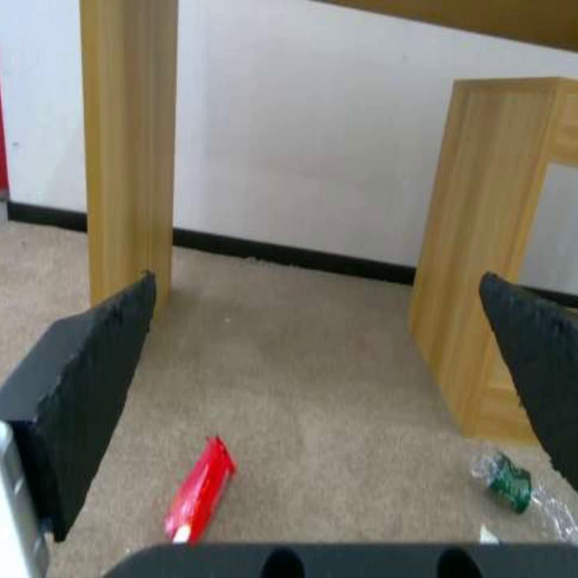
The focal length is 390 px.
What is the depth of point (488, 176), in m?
0.719
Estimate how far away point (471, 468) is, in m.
0.629
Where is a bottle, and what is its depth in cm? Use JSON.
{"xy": [516, 485], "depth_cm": 57.0}
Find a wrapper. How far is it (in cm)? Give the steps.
Pixel: (201, 490)
Edges: (182, 482), (219, 500)
Size in the image = √((219 − 182)² + (500 − 482)²) = 41 px
Physical size ≈ 5.1 cm
Distance = focal length × physical size / size in the image = 390 × 5.1 / 41 = 48.5 cm
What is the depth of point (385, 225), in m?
1.244
